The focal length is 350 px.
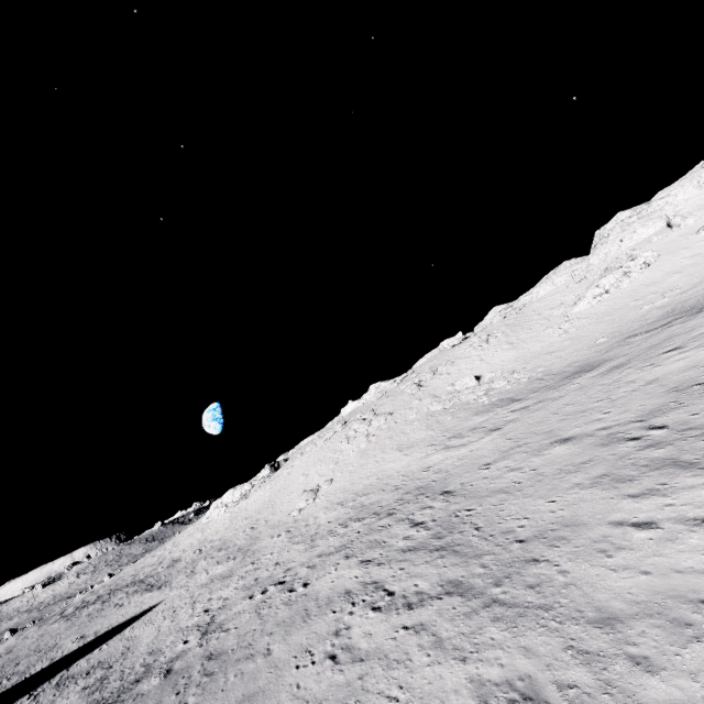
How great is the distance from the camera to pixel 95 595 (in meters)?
45.3

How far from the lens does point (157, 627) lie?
79.9 feet

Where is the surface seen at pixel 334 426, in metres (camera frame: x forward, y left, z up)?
(57.38, 2.78, -12.10)

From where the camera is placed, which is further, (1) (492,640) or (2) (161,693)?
(2) (161,693)

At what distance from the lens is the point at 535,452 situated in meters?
18.2

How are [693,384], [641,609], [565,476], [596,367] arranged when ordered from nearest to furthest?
1. [641,609]
2. [565,476]
3. [693,384]
4. [596,367]

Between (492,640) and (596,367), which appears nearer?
(492,640)

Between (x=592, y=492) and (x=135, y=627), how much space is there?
1275 inches

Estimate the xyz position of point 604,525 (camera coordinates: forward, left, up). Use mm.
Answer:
(10930, -7839, -5379)

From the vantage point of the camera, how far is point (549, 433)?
19469mm

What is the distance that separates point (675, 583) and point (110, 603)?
46.7 meters

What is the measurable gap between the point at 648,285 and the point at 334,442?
4188cm

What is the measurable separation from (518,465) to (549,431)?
140 inches

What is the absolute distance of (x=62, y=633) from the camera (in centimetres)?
3222

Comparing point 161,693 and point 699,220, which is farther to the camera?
point 699,220

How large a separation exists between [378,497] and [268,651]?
1358 centimetres

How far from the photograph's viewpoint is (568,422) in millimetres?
19500

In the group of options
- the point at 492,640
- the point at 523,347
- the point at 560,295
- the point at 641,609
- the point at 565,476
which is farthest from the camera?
the point at 560,295

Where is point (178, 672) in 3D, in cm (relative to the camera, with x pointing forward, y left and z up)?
(1565, 770, -1425)

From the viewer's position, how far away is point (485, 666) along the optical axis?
8.41m

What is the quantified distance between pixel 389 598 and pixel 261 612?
27.7 ft

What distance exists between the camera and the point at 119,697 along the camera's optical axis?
16375 mm

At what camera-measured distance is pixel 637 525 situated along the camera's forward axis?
10.3 meters
